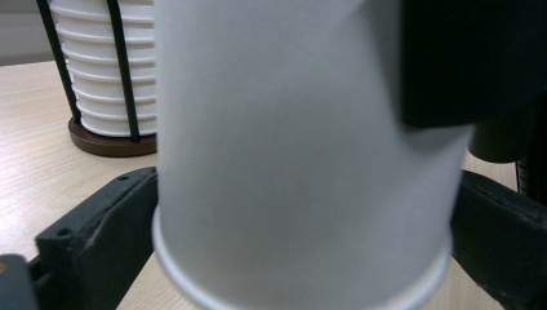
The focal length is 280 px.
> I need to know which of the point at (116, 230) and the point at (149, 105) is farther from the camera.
The point at (149, 105) sits farther back.
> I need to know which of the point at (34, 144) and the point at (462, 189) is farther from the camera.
The point at (34, 144) sits farther back.
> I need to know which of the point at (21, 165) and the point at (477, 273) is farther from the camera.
The point at (21, 165) sits farther back.
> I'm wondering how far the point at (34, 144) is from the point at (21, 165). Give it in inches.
Roughly 1.3 inches in a straight line.
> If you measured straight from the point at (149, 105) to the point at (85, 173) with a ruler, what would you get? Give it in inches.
It's about 2.8 inches.
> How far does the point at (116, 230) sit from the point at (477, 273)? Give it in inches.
Looks like 3.5 inches.
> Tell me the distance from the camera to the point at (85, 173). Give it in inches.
8.3 inches, roughly.
